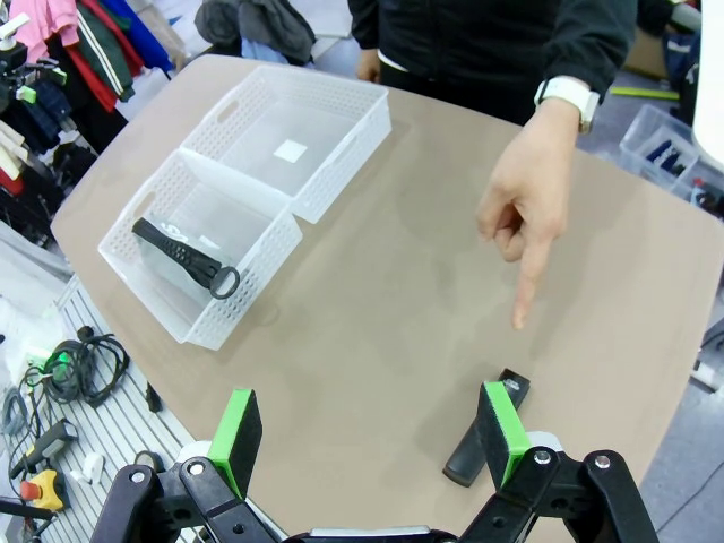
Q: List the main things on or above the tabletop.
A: white divided container, black tool with a ring end, dark handheld object, pointing hand, gripper jaws
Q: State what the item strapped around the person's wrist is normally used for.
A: telling the time
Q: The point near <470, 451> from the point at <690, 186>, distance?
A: Best guess: 1.672 metres.
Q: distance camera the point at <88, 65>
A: Maybe 1.336 metres.
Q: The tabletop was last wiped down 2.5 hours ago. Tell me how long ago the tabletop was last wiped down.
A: 2.5 hours ago
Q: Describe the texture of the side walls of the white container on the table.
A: The walls are perforated with a grid of small holes.
